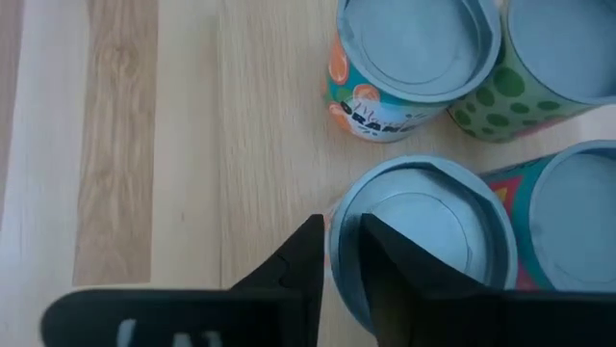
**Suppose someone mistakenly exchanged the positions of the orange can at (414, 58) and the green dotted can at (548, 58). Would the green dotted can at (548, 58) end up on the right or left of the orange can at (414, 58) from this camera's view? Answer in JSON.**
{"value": "left"}

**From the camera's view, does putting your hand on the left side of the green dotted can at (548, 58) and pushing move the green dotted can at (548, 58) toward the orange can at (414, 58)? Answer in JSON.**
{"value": "no"}

